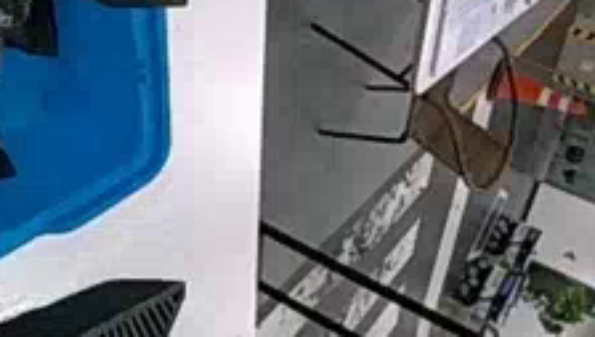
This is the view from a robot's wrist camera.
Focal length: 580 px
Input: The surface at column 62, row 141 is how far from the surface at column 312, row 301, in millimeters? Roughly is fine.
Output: 2913mm
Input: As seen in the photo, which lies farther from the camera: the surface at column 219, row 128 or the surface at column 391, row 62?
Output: the surface at column 391, row 62
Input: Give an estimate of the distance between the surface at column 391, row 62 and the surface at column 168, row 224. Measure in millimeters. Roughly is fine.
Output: 2403mm
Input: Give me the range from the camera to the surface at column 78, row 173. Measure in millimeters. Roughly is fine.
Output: 347mm
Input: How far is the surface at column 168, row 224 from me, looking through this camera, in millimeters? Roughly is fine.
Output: 534mm
